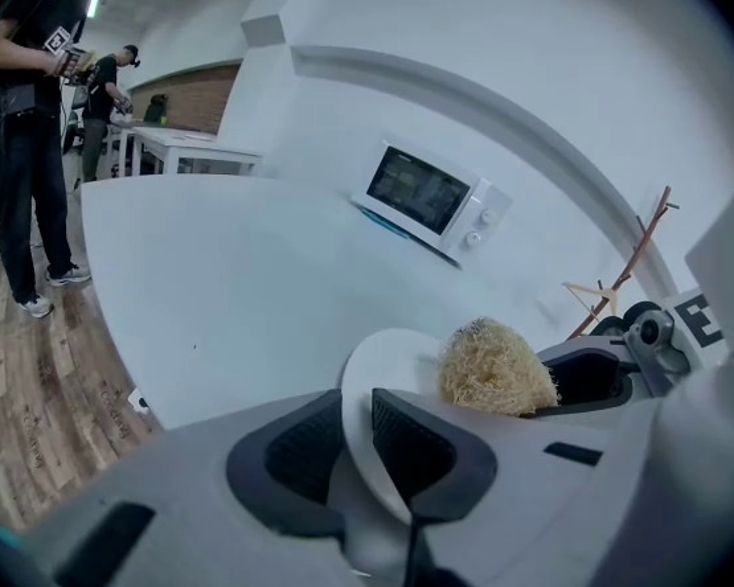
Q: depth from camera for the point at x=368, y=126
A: 0.883 meters
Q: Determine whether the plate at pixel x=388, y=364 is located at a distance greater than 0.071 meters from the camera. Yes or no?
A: yes
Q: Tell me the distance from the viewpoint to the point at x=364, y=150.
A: 0.936 meters
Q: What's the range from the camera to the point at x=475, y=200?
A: 0.475 meters
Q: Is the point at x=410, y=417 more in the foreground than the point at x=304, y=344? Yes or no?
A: yes
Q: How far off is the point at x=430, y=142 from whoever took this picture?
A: 0.832 meters
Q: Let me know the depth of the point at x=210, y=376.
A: 0.082 meters
